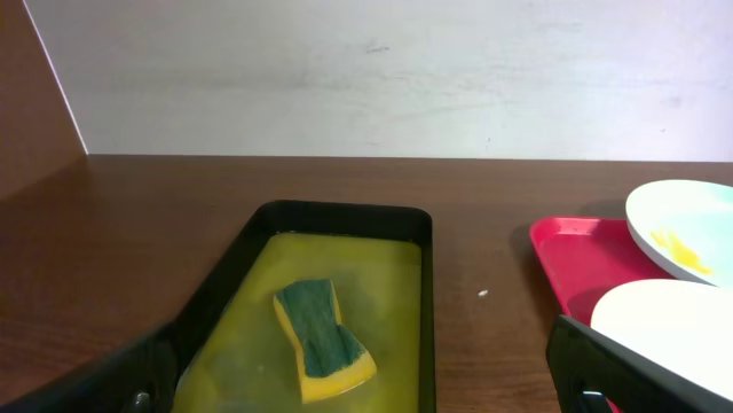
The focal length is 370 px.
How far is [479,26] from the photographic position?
0.514 metres

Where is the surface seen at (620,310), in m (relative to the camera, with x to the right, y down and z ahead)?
(0.214, 0.087, 0.312)

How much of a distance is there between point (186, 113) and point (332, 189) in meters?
0.289

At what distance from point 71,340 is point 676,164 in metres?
0.810

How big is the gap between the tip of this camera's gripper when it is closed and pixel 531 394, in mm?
225

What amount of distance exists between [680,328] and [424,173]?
0.351 metres

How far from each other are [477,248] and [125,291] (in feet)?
1.174

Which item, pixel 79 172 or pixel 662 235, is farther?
pixel 79 172

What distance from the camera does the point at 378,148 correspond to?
61.7cm

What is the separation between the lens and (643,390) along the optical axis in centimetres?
6.4

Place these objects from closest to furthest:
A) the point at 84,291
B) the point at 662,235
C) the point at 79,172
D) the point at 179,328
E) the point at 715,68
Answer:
the point at 179,328 → the point at 84,291 → the point at 662,235 → the point at 715,68 → the point at 79,172

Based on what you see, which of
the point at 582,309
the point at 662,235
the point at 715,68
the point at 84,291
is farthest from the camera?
the point at 715,68

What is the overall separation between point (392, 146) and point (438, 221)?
20.5cm

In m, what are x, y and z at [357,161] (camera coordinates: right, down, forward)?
(-0.015, -0.075, 0.611)

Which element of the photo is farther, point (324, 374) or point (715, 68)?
point (715, 68)

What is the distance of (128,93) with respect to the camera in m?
0.591

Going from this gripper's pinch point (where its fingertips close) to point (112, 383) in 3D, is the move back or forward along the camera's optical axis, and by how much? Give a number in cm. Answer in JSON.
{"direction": "back", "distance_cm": 2.5}

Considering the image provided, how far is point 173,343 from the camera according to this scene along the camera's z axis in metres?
0.092

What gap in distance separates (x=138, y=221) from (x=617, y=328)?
523mm

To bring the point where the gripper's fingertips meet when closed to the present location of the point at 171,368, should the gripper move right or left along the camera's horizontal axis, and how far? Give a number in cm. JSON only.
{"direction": "left", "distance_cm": 4.7}

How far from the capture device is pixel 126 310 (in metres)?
0.332

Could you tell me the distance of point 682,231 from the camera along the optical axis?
39.7 centimetres

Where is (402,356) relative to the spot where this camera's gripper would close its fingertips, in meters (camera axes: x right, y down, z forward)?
(0.028, 0.080, 0.189)

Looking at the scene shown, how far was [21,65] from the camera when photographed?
0.534 metres

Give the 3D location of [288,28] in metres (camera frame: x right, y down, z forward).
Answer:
(-0.113, -0.256, 0.529)

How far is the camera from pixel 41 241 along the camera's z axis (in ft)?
1.402

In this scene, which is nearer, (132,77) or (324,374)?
(324,374)
